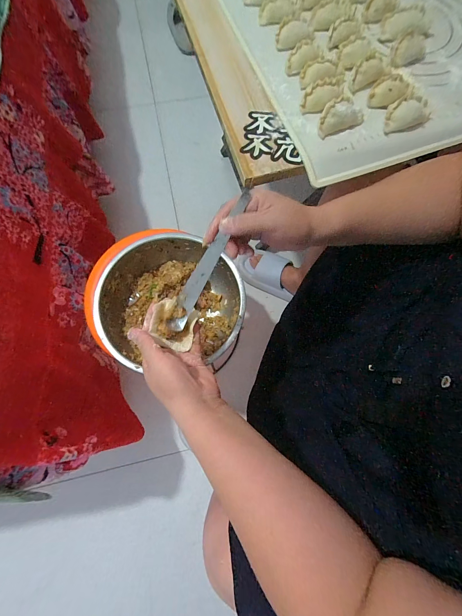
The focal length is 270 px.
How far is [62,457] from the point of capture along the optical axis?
1.267 ft

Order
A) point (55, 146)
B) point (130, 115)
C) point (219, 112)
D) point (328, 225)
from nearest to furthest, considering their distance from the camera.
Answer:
point (328, 225) → point (219, 112) → point (55, 146) → point (130, 115)

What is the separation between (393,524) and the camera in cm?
28.8

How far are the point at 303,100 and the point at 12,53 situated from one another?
59.5 centimetres

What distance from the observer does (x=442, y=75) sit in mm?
351

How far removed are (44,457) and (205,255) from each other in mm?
352

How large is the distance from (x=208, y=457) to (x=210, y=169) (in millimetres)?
1076

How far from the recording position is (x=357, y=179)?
0.32 meters

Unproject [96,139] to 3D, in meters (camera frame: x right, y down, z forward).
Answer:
(-0.436, -0.546, 0.875)

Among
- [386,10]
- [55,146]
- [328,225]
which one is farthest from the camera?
[55,146]

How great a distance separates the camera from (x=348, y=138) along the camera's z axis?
320mm

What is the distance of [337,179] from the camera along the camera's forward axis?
31.8 cm

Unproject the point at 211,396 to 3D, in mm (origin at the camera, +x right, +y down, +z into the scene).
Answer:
(-20, 92, 280)

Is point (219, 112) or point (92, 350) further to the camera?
point (92, 350)

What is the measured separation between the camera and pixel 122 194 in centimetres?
103.1

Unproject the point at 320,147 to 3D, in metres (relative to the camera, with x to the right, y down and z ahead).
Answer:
(0.105, -0.188, 0.317)

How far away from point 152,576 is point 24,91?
3.591 ft

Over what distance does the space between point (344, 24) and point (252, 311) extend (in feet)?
1.95

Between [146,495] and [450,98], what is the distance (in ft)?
3.10

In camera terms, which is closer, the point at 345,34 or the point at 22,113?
the point at 345,34

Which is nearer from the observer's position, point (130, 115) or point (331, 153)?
point (331, 153)

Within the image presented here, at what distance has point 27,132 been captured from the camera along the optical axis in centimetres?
52.0

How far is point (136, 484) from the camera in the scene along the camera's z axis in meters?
0.68
